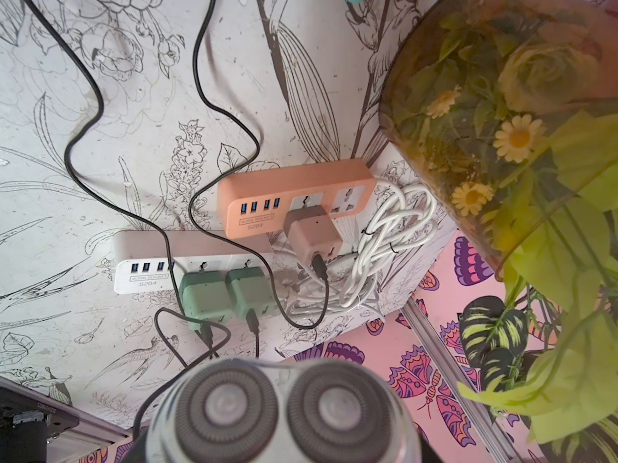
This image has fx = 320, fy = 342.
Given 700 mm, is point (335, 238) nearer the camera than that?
yep
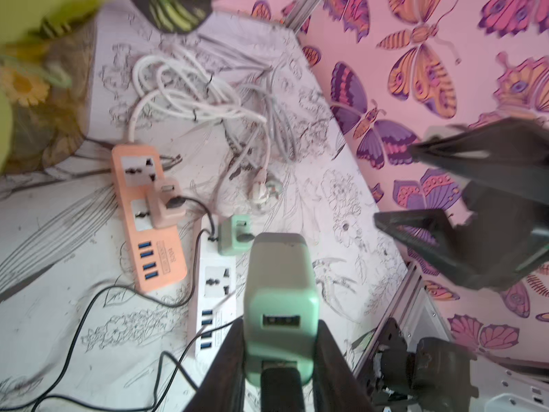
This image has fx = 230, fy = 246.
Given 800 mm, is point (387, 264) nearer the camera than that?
yep
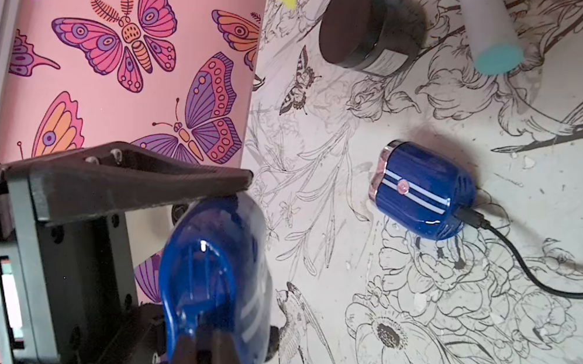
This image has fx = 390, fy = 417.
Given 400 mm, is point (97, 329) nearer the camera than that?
yep
